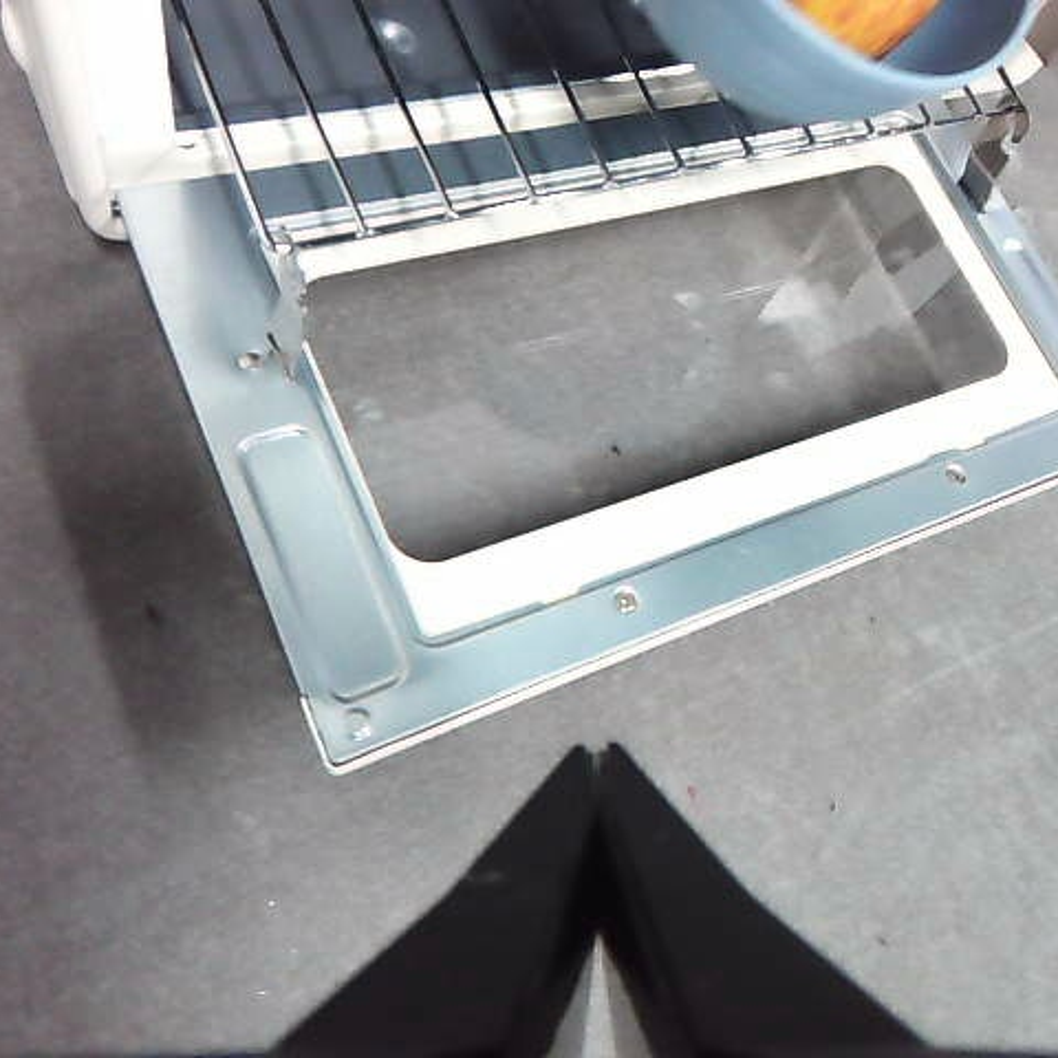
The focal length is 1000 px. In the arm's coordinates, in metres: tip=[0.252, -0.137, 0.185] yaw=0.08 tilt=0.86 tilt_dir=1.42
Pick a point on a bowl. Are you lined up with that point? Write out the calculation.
Bowl: pixel (805, 56)
Going straight down, the gripper lands at: (441, 919)
Error right in the picture ≈ 0.053 m
Error up in the picture ≈ 0.168 m
Picture right, in the arm's axes = (cos(yaw), sin(yaw)) = (cos(0.08), sin(0.08)) = (0.997, 0.080)
Picture up, in the arm's axes = (-sin(yaw), cos(yaw)) = (-0.080, 0.997)
Move = error right × picture right + error up × picture up = 0.053 × (0.997, 0.080) + 0.168 × (-0.080, 0.997) = (0.039, 0.172) m
New position = tip + move = (0.252, -0.137) + (0.039, 0.172) = (0.291, 0.035) m
Length of the move = √(0.039² + 0.172²) = 0.176 m
Lined up (within 0.02 m)? 0.176 ≥ 0.02, so no
